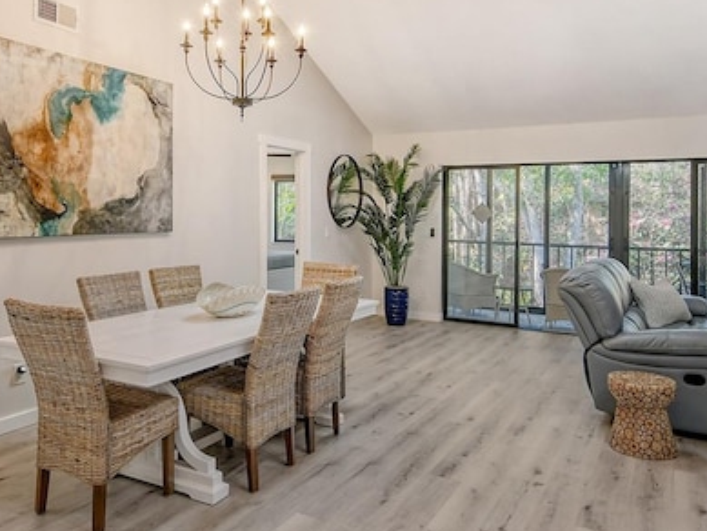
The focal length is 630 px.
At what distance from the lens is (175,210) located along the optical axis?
187 inches

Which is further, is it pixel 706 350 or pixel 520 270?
pixel 520 270

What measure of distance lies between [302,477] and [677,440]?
219 centimetres

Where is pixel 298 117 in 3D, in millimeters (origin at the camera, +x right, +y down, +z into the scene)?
(-575, -1534, 6425)

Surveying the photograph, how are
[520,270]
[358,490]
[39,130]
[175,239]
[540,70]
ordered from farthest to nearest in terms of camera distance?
[520,270] > [540,70] > [175,239] > [39,130] > [358,490]

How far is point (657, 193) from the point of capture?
22.3ft

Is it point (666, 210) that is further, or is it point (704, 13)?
point (666, 210)

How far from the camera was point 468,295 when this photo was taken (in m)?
7.61

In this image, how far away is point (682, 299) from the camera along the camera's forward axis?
5215 mm

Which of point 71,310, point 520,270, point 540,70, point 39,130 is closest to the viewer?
point 71,310

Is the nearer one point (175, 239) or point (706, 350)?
point (706, 350)

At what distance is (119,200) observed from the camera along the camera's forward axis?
4.16 m

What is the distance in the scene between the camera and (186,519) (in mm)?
2614

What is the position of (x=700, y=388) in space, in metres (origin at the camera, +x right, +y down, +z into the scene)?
(1.96, 0.69, 3.82)

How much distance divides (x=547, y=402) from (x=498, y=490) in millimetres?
1581

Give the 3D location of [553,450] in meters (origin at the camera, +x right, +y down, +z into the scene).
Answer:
(1.08, 1.01, 3.62)

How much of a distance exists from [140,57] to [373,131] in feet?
13.2

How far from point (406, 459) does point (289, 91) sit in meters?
4.08

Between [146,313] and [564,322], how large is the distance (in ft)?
16.5

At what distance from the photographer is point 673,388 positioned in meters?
3.55

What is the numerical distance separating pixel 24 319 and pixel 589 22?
4993 millimetres

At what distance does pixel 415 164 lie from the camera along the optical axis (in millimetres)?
7754

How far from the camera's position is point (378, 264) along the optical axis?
8.01m
